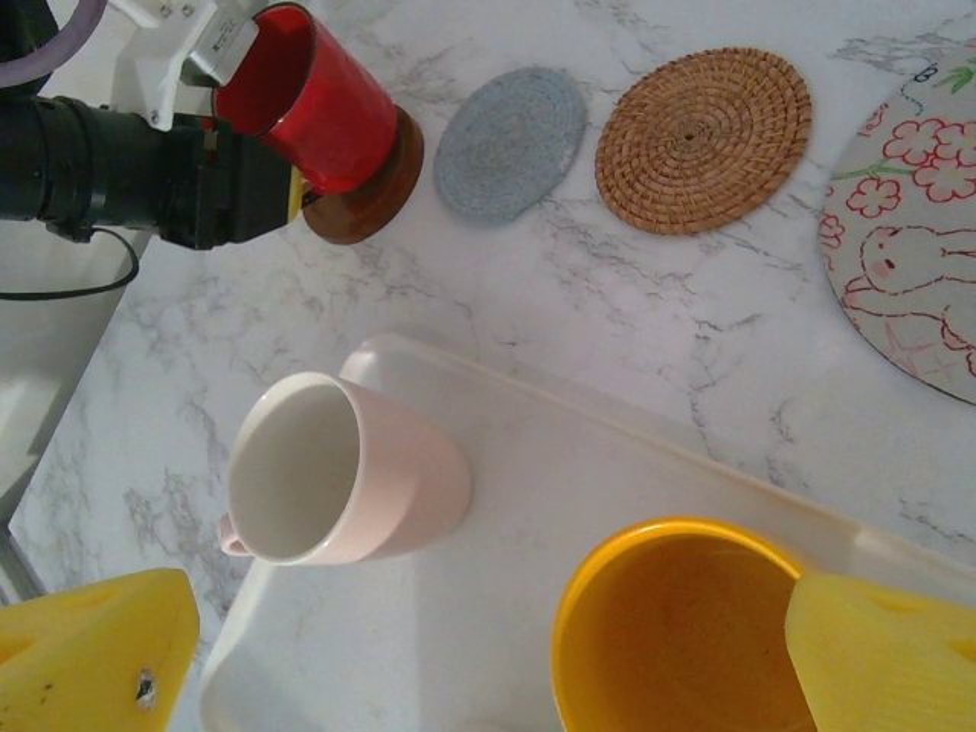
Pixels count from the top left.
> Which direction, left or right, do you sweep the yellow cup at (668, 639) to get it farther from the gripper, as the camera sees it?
right
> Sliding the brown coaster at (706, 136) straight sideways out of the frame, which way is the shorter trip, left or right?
right
